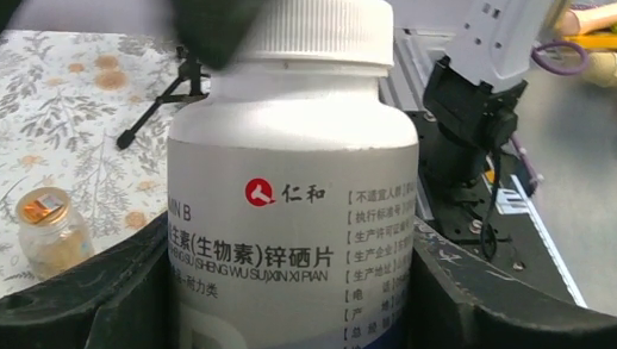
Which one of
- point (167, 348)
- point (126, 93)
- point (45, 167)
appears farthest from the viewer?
point (126, 93)

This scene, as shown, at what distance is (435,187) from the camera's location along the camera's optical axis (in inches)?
22.11

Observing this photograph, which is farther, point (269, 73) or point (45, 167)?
point (45, 167)

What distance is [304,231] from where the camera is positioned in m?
0.084

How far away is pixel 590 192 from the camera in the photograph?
0.598 meters

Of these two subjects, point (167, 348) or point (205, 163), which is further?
point (167, 348)

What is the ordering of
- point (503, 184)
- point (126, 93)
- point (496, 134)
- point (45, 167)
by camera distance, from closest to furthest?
point (496, 134)
point (45, 167)
point (503, 184)
point (126, 93)

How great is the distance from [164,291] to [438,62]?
43.4 cm

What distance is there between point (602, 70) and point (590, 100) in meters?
0.047

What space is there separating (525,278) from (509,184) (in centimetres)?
13.1

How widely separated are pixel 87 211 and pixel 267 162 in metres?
0.472

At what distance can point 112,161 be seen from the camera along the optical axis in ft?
1.806

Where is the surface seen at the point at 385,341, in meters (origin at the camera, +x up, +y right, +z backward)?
(-0.030, 0.014, -0.096)

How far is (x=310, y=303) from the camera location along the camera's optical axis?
0.087m

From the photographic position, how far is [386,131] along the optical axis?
0.089 m

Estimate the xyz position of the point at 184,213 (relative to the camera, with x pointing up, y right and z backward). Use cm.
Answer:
(-0.7, -2.2, -9.1)

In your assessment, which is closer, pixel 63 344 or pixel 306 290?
pixel 63 344

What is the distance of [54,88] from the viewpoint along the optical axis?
0.622 m

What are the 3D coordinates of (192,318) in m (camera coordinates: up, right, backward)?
(-0.026, -0.021, -0.093)

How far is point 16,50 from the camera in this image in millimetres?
667

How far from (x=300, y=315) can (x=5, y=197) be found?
0.511 m

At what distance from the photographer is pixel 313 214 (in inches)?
3.30
